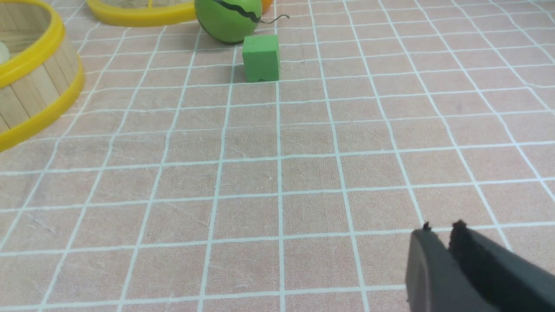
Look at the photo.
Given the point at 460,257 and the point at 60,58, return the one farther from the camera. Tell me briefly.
Looks like the point at 60,58.
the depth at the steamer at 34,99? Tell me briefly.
About 14.2in.
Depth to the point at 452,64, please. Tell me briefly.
Close to 16.8in.
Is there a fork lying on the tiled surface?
No, there is no fork in view.
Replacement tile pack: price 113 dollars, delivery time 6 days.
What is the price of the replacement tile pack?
113 dollars
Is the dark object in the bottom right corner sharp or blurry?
Somewhat blurry
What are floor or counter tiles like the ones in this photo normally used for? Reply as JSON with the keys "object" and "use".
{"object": "tiles", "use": "covering a floor or counter with a hard, easy-to-clean surface"}
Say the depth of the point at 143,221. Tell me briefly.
Roughly 11.6in.
